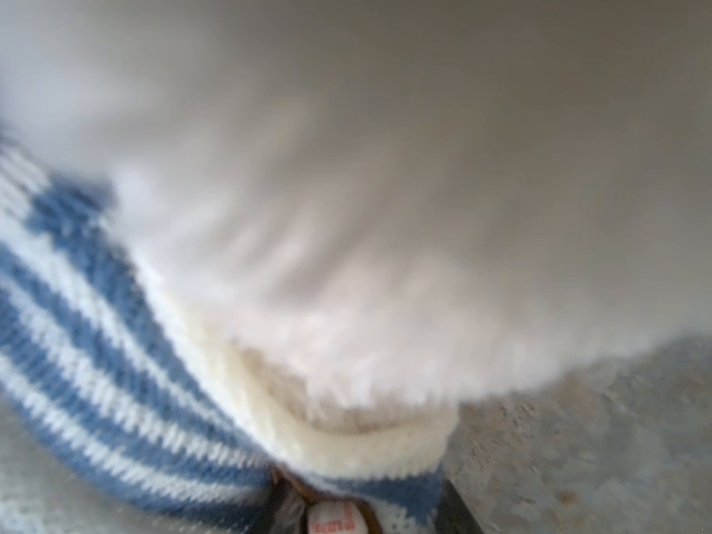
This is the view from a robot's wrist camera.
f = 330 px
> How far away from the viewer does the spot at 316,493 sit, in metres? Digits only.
0.075
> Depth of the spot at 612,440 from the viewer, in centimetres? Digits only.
9.4
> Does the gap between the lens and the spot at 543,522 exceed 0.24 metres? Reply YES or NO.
NO
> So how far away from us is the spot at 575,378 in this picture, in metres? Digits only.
0.100
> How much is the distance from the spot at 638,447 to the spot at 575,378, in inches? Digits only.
0.9
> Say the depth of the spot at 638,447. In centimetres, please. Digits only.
9.2
